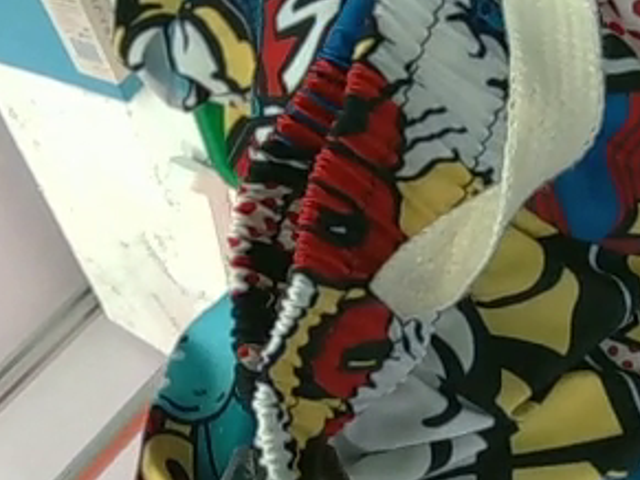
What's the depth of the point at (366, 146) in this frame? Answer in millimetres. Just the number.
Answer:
129
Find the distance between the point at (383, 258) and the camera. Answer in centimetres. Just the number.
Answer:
12.6
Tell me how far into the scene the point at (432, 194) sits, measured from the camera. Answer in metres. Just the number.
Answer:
0.129
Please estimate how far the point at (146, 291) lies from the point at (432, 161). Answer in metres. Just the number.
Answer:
0.767
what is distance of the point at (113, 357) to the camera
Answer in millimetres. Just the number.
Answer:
992
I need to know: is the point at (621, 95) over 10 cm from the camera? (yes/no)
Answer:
yes
